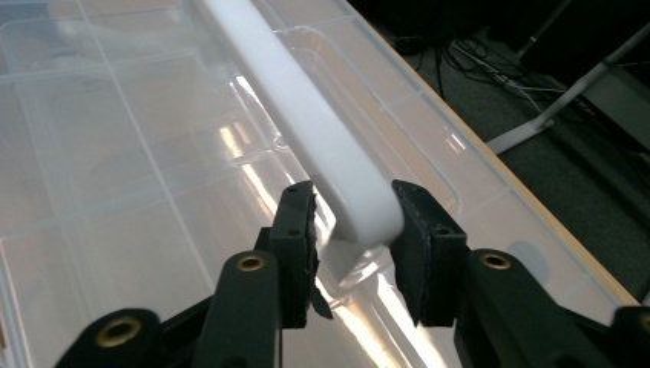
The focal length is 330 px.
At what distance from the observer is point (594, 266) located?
0.373 metres

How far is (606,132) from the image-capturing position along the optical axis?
5.438 ft

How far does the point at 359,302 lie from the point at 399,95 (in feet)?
0.900

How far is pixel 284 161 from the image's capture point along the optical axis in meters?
0.339

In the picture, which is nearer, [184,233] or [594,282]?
[184,233]

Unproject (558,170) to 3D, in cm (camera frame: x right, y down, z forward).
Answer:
(103.1, -5.8, 145.5)

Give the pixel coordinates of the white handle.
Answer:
(307, 121)

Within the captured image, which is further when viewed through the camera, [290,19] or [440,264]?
[290,19]

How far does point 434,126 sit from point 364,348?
11.03 inches

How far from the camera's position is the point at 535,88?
166.6cm

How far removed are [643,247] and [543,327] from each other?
1799mm

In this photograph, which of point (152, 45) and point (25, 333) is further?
point (152, 45)

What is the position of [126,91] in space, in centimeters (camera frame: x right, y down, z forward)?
(-20.4, -9.6, 34.2)

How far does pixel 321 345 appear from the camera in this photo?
0.261m

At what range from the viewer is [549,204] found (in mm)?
1340

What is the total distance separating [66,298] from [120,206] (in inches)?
3.04

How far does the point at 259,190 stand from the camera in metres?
0.317

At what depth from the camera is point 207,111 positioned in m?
0.351
